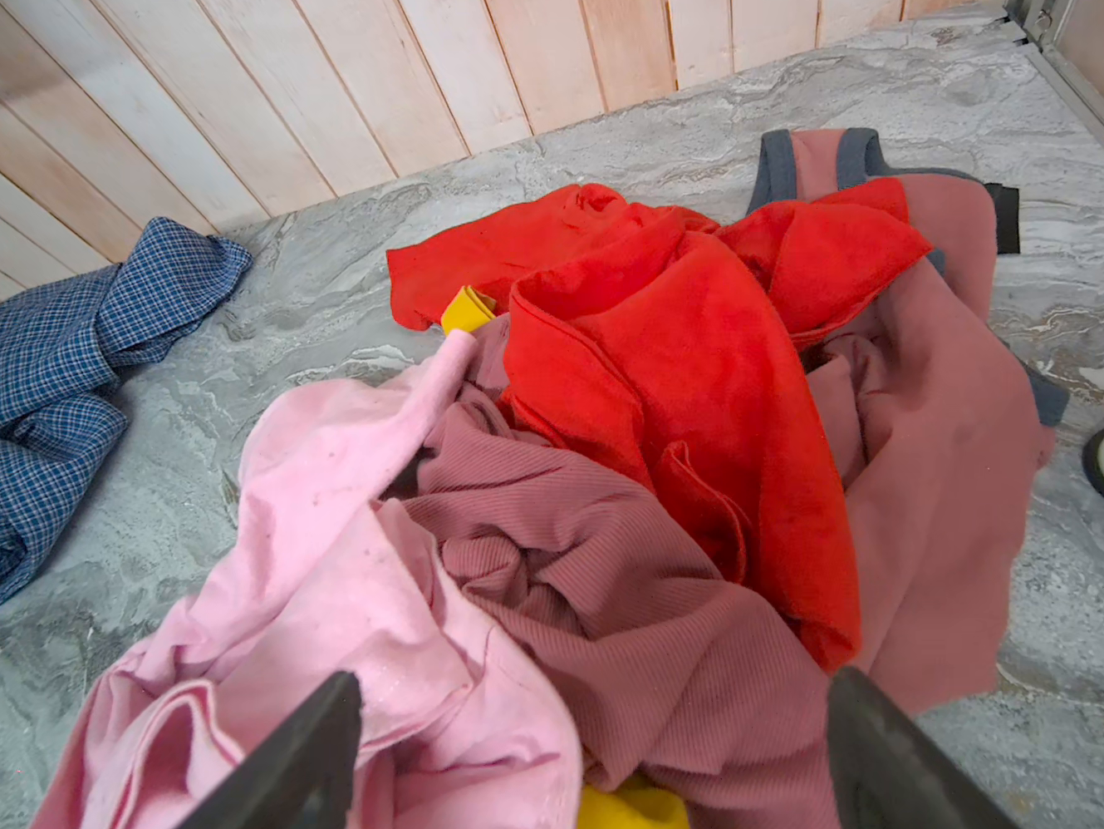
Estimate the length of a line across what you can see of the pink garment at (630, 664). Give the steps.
Actual span ≈ 6.6 cm
Opposite edges: (577, 723), (717, 572)
Span in pixels = √((717 - 577)² + (723 - 572)²) = 206 px
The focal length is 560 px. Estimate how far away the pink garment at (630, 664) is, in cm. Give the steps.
Depth = focal length × actual span / span in pixels = 560 × 6.6 / 206 = 17.9 cm
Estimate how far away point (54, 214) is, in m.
0.558
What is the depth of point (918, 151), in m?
0.372
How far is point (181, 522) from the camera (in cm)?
38.5
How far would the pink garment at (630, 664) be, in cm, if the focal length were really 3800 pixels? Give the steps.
Depth = focal length × actual span / span in pixels = 3800 × 6.6 / 206 = 121.7 cm
